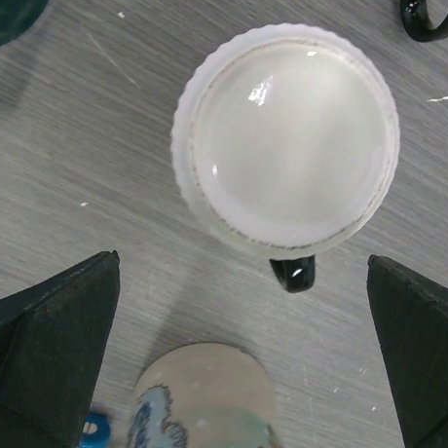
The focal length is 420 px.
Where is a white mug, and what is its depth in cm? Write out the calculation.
Position in the image: (284, 129)
Edges: (215, 235), (355, 48)
Size in pixels = sqrt((355 - 215)^2 + (235 - 48)^2) = 234 px
True size: about 8.1 cm
Depth = focal length * true size / size in pixels = 420 * 8.1 / 234 = 14.5 cm
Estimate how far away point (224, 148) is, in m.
0.143
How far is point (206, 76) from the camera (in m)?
0.139
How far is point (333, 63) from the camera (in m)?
0.141
